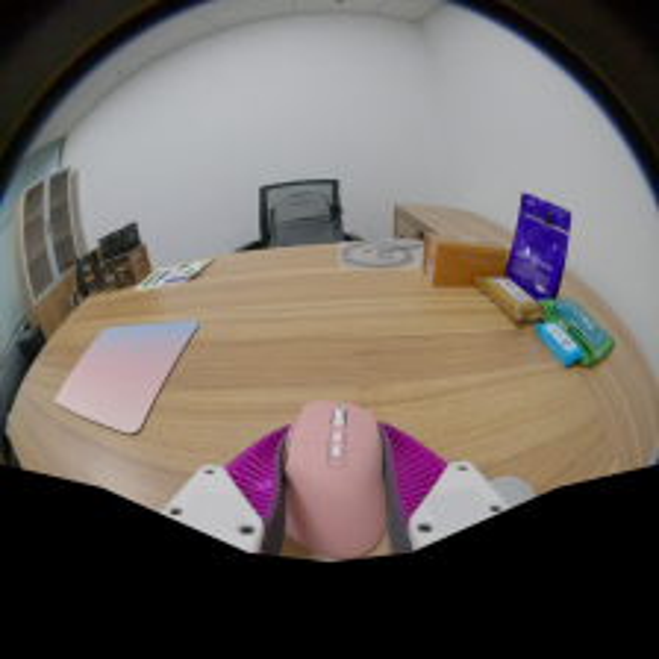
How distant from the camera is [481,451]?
16.7cm

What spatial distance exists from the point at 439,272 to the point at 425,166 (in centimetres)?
149.5

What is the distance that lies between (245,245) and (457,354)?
114.5 centimetres

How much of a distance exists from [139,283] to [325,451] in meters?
0.70

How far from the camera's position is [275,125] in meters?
1.25

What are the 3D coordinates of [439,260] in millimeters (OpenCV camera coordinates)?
(179, -112, 383)

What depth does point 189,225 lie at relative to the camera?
1594 mm

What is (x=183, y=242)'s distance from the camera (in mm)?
1660

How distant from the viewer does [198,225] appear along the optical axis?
1602 millimetres

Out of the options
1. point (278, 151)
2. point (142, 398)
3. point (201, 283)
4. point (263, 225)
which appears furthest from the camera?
point (278, 151)

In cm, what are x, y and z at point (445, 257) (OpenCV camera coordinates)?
(18.9, -11.7, 37.9)

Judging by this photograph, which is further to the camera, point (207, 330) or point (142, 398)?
point (207, 330)

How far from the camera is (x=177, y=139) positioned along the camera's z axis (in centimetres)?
120.4

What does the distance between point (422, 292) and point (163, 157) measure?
6.723ft

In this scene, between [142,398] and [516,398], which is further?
[142,398]

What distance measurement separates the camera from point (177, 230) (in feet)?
5.26

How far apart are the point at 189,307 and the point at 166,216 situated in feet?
5.65

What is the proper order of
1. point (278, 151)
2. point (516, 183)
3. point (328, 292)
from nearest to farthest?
point (328, 292), point (516, 183), point (278, 151)

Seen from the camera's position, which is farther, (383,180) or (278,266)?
(383,180)

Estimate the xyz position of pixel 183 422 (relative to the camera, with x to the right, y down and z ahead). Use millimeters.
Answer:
(-142, 91, 209)

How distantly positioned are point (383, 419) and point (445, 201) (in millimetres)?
1809

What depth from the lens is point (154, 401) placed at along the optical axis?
228 millimetres

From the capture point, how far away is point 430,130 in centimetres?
124.4
